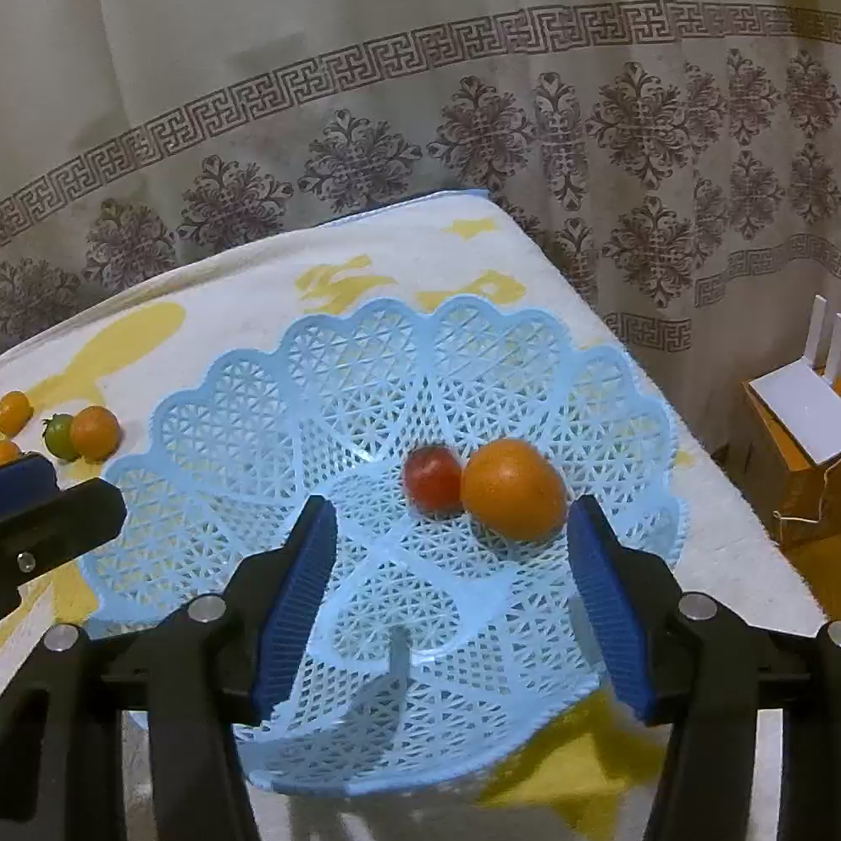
Input: I'm about to grab the orange fruit at column 511, row 489. How wide is it?
Output: approx. 4.0 centimetres
Input: Checking: how far is the blue basket at column 441, row 650 from my camera right now?
Output: approx. 16.2 centimetres
Input: Now determine: the green tomato at column 55, row 428 or the orange fruit at column 511, row 489, which is farther from the camera?
Output: the green tomato
